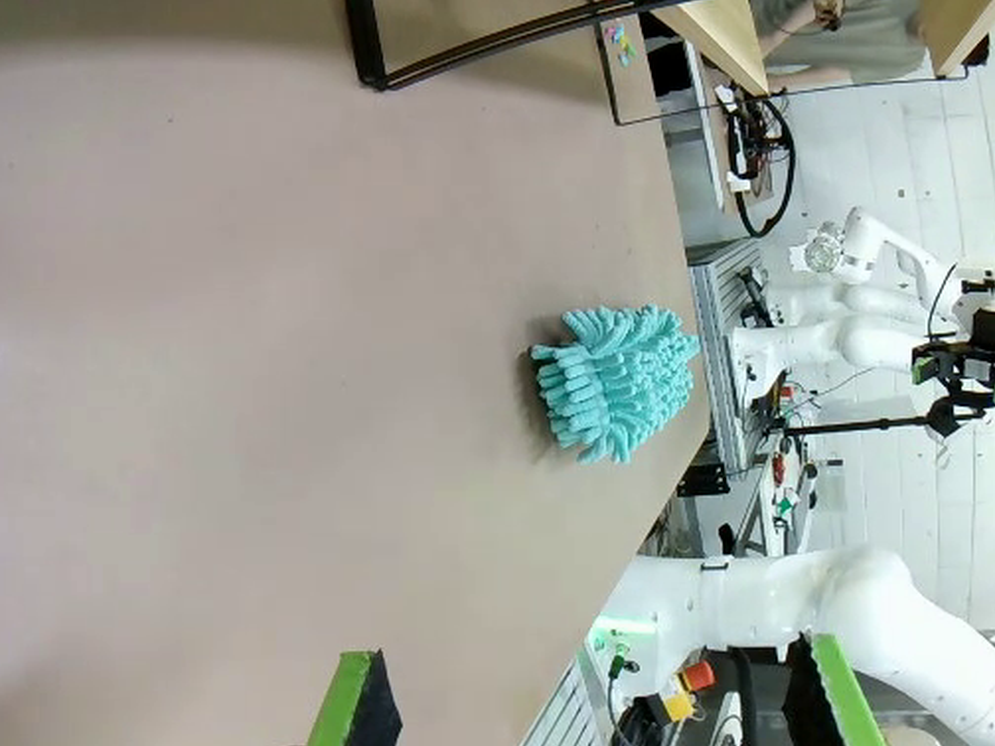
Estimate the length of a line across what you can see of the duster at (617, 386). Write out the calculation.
Actual size ≈ 11.1 cm
Edge pixels: (611, 309), (623, 463)
Size in pixels = sqrt((623 - 611)^2 + (463 - 309)^2) = 154 px
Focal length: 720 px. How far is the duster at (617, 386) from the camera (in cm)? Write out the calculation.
Depth = focal length * actual size / size in pixels = 720 * 11.1 / 154 = 51.9 cm
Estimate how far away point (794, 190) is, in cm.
311.0
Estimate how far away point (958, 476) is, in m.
3.45
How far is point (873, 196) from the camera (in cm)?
298.1
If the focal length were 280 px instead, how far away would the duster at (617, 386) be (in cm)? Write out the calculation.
Depth = focal length * actual size / size in pixels = 280 * 11.1 / 154 = 20.2 cm
